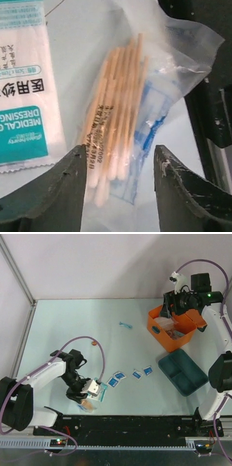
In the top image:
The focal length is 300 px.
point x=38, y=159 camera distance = 18 centimetres
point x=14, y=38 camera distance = 15 centimetres
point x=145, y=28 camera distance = 17 centimetres
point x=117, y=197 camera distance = 19 centimetres
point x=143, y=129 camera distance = 18 centimetres
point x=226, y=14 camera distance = 17 centimetres
